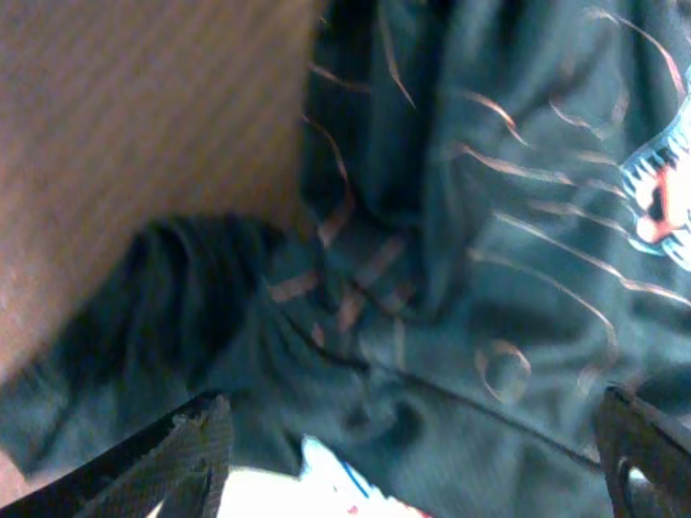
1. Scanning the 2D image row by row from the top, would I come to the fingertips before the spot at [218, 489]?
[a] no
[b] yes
b
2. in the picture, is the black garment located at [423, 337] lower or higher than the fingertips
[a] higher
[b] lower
a
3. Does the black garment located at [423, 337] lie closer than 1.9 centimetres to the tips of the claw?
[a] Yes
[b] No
b
